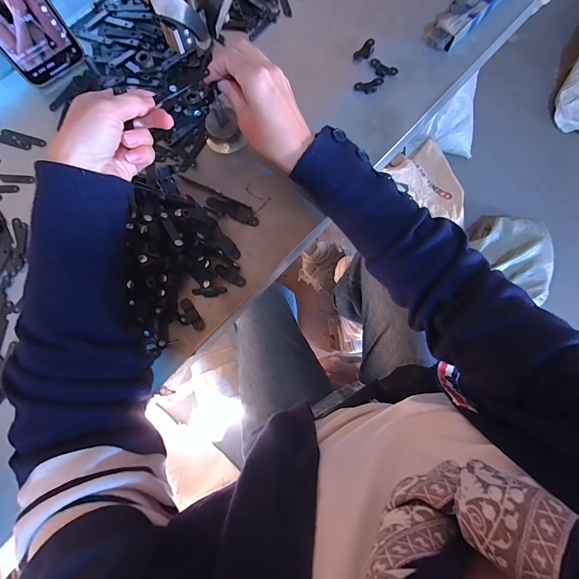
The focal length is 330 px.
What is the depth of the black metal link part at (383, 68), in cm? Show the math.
Opposite edges: (369, 61), (396, 74)
Real size ≈ 3.5 cm
Size in the image = √((396 - 369)² + (74 - 61)²) = 30 px
Depth = focal length · real size / size in the image = 330 · 3.5 / 30 = 38.5 cm
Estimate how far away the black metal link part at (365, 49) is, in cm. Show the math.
Opposite edges: (374, 39), (353, 60)
Real size ≈ 3.6 cm
Size in the image = √((374 - 353)² + (60 - 39)²) = 30 px
Depth = focal length · real size / size in the image = 330 · 3.6 / 30 = 39.6 cm
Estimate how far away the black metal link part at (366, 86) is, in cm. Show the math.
Opposite edges: (353, 89), (383, 81)
Real size ≈ 3.6 cm
Size in the image = √((383 - 353)² + (89 - 81)²) = 31 px
Depth = focal length · real size / size in the image = 330 · 3.6 / 31 = 38.3 cm
